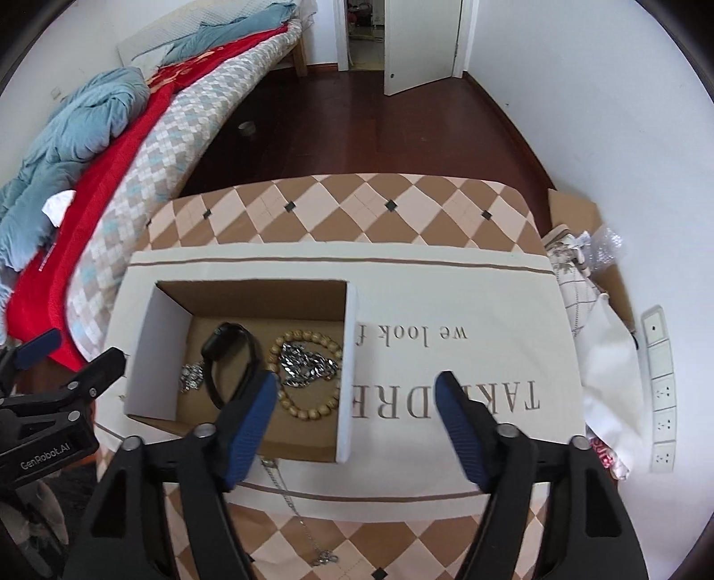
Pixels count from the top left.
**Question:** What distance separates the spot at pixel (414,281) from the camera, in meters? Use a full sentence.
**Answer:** Relative to the camera, the spot at pixel (414,281) sits at a depth of 0.27 m.

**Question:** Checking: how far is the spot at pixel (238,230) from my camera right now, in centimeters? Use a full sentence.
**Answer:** The spot at pixel (238,230) sits 31 cm from the camera.

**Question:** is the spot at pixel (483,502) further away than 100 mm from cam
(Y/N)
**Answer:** Y

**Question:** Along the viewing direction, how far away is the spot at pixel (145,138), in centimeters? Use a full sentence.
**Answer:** Along the camera's viewing axis, the spot at pixel (145,138) is 41 cm out.

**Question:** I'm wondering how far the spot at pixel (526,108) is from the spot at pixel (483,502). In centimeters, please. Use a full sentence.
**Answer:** The straight-line distance between the spot at pixel (483,502) and the spot at pixel (526,108) is 153 cm.

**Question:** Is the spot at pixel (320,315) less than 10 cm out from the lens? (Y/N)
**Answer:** N

